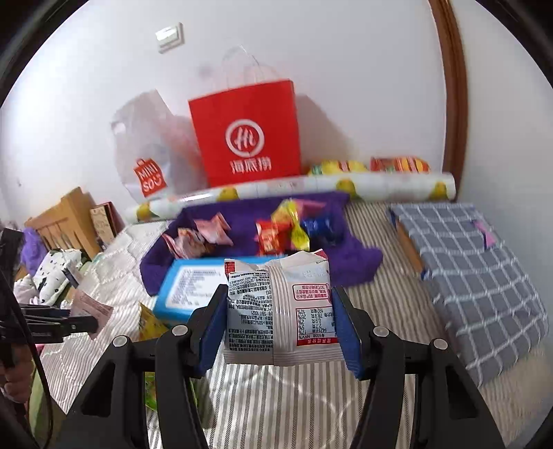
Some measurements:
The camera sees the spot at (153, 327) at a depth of 19.3 centimetres.
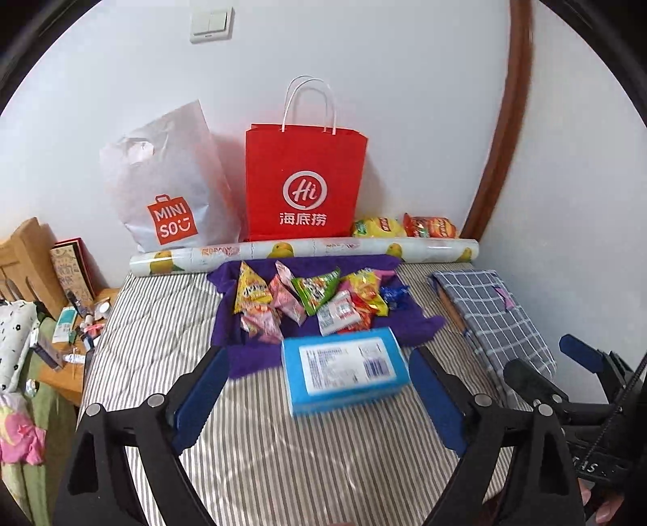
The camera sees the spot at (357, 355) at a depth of 30.8 centimetres.
